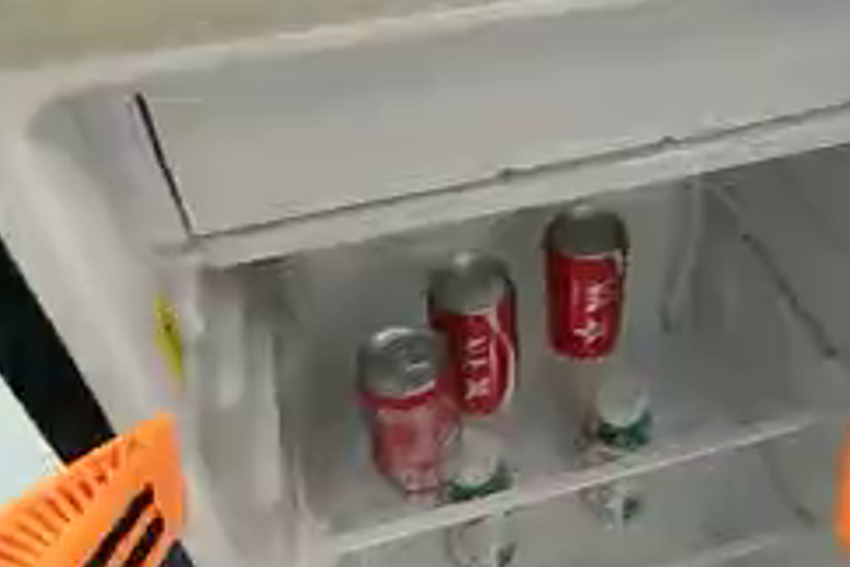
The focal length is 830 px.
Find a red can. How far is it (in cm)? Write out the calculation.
Position in the image: (470, 295)
Opposite edges: (472, 253), (472, 414)
Span in pixels = 414 - 253 = 161 px
Real span ≈ 11.2 cm
Depth = focal length * real span / span in pixels = 830 * 11.2 / 161 = 57.7 cm
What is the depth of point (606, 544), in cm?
69.5
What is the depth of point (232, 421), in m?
0.397
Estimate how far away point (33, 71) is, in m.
0.191
